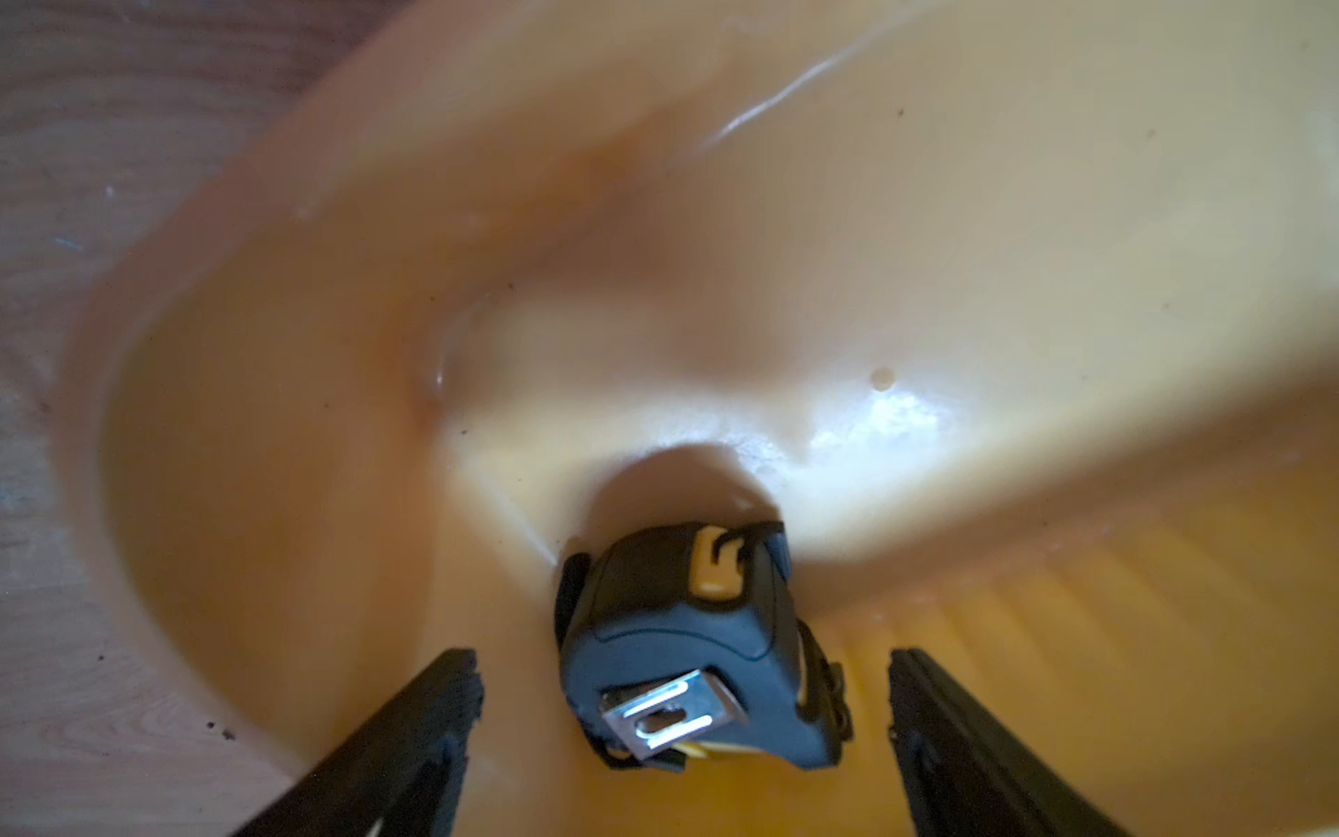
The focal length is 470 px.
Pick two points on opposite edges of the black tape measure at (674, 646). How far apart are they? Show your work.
True size ≈ 7.0 cm
Endpoints: (559, 648), (816, 644)
Size in pixels = √((816 − 559)² + (648 − 644)²) = 257 px
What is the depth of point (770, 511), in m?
0.135
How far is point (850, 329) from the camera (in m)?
0.113
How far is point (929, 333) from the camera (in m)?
0.112
